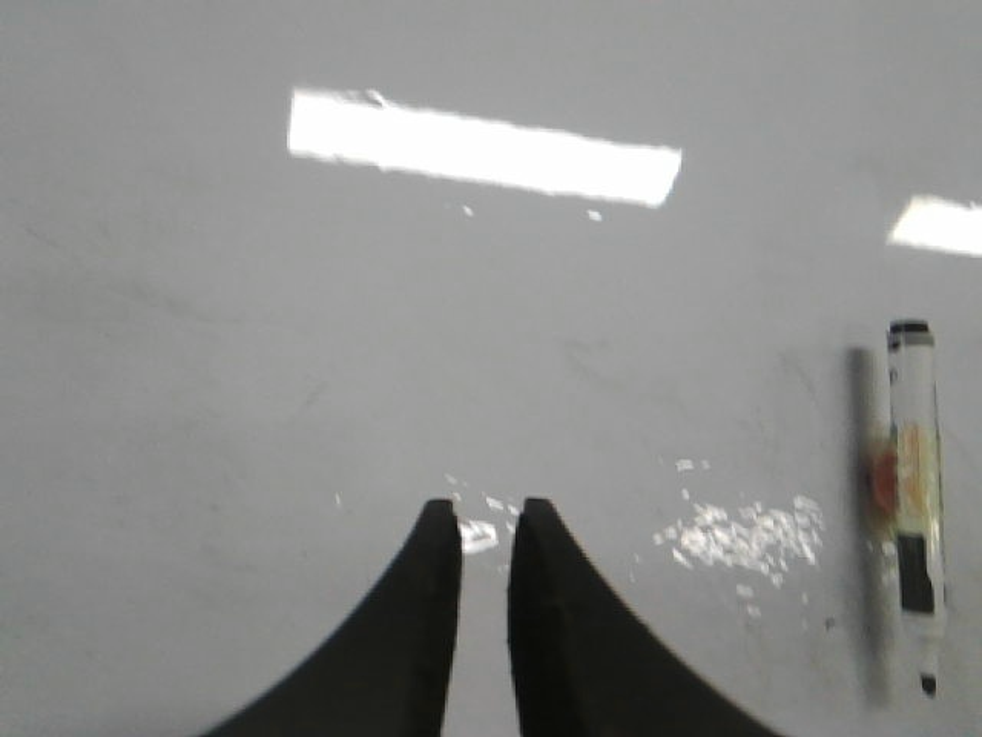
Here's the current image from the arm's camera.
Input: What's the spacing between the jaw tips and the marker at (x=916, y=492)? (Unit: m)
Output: 0.232 m
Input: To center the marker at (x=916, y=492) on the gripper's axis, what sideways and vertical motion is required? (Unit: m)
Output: right: 0.161 m, down: 0.082 m
